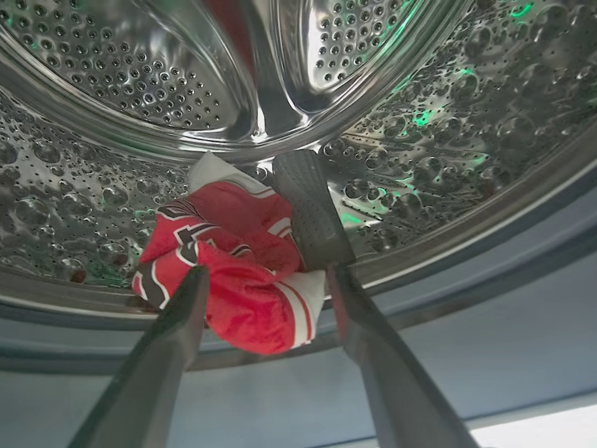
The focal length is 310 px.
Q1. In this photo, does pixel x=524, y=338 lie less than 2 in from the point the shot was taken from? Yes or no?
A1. No

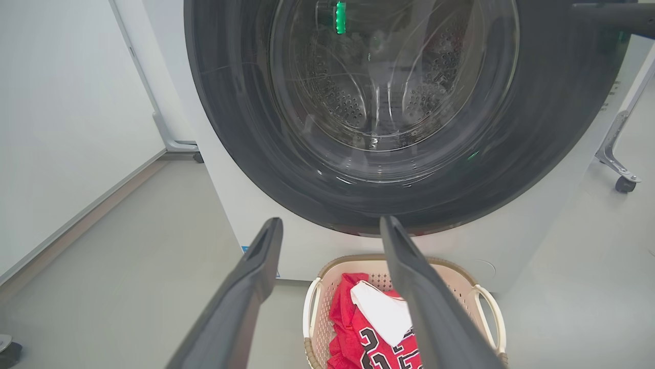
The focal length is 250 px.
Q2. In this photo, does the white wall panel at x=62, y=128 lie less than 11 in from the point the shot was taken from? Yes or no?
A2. No

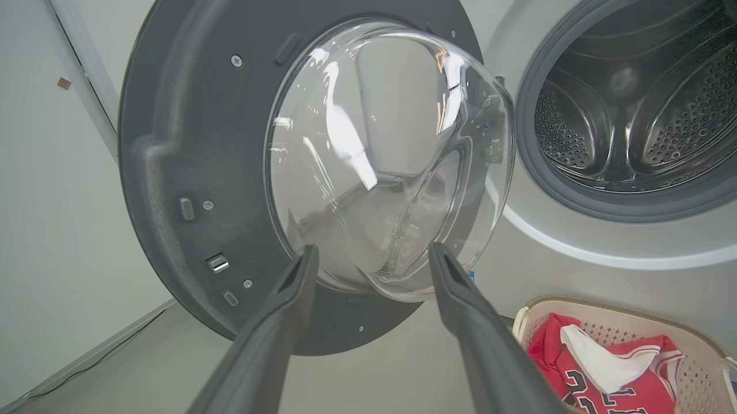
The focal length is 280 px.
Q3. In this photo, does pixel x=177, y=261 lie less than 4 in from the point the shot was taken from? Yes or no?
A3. No

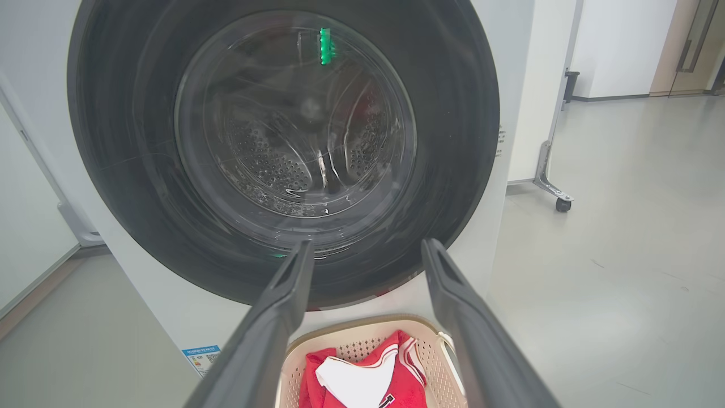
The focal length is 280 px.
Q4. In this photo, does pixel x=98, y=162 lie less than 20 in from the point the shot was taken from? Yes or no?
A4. Yes

